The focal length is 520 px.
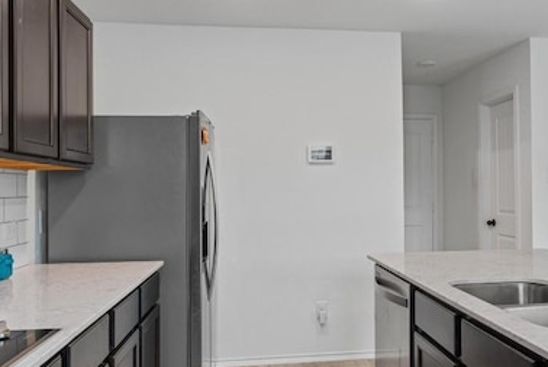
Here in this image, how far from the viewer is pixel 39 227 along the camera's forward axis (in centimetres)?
283

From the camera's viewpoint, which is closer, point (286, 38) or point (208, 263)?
point (208, 263)

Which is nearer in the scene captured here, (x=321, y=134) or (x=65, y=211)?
(x=65, y=211)

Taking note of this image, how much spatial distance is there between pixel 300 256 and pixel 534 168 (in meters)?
2.00

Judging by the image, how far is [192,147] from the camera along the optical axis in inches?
111

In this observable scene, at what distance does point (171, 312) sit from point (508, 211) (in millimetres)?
3148

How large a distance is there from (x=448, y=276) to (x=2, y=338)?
153cm

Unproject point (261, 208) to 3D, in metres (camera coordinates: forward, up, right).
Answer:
(3.85, -0.18, -0.08)

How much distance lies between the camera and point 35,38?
2.12 metres

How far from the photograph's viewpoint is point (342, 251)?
12.8 ft

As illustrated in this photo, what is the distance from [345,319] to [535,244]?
1631 mm

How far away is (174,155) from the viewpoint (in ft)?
9.24

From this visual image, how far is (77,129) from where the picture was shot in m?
2.55

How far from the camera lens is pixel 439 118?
5948 mm

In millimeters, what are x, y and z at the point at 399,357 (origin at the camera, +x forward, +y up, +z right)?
(2234, -772, 558)

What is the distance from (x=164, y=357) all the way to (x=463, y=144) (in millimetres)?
3858

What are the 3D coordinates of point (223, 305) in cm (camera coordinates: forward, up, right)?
(381, -89, -36)

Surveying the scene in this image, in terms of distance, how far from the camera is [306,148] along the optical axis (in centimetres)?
389

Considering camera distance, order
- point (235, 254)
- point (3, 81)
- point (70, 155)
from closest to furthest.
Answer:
point (3, 81), point (70, 155), point (235, 254)

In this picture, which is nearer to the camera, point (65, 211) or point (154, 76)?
point (65, 211)

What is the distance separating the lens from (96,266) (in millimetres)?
2664

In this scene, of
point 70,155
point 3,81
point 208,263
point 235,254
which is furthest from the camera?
point 235,254

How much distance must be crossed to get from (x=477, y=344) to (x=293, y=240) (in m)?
2.45
